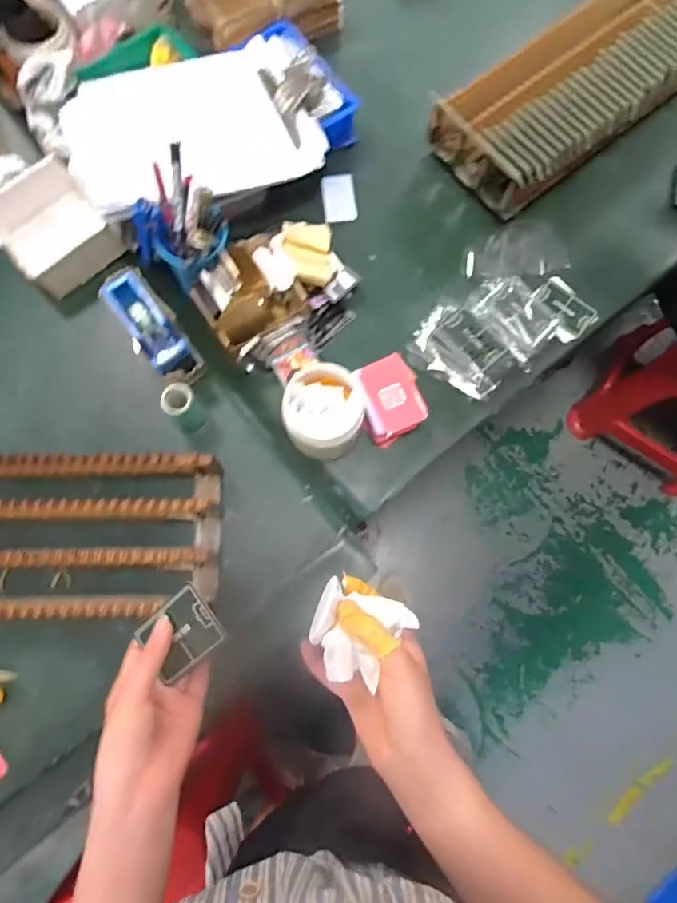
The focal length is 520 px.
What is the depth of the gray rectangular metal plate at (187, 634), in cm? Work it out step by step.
Opposite edges: (159, 678), (222, 625)
Physical size ~ 6.3 cm
Size in pixels = sqrt((222 - 159)**2 + (678 - 625)**2) = 82 px
Distance = focal length * physical size / size in pixels = 520 * 6.3 / 82 = 40.0 cm
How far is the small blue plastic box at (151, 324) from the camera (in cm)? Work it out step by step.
Opposite edges: (115, 273), (185, 381)
Physical size ~ 15.9 cm
Size in pixels = sqrt((185 - 115)**2 + (381 - 273)**2) = 129 px
Distance = focal length * physical size / size in pixels = 520 * 15.9 / 129 = 64.1 cm
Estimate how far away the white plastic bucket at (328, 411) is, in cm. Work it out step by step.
Opposite edges: (323, 361), (323, 460)
Physical size ~ 12.1 cm
Size in pixels = 460 - 361 = 99 px
Distance = focal length * physical size / size in pixels = 520 * 12.1 / 99 = 63.6 cm
